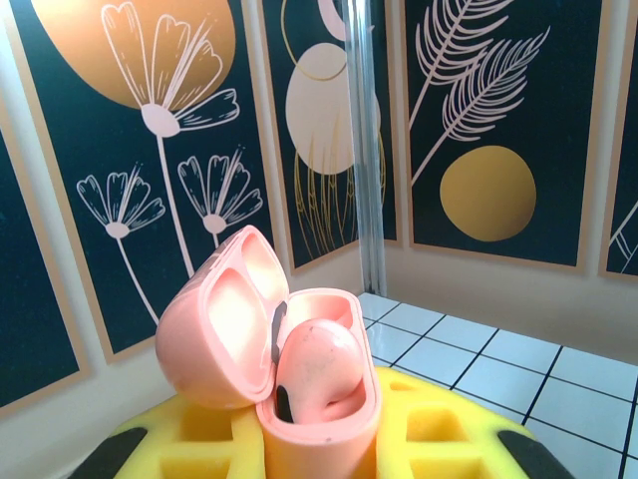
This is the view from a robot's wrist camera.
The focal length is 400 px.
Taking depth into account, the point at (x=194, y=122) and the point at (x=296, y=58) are 246 mm apart.
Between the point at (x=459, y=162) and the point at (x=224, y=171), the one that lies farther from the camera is the point at (x=459, y=162).
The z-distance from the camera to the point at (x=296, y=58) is 707 mm.
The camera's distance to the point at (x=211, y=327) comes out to 60 mm.
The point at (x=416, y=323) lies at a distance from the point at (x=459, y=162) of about 318 mm.
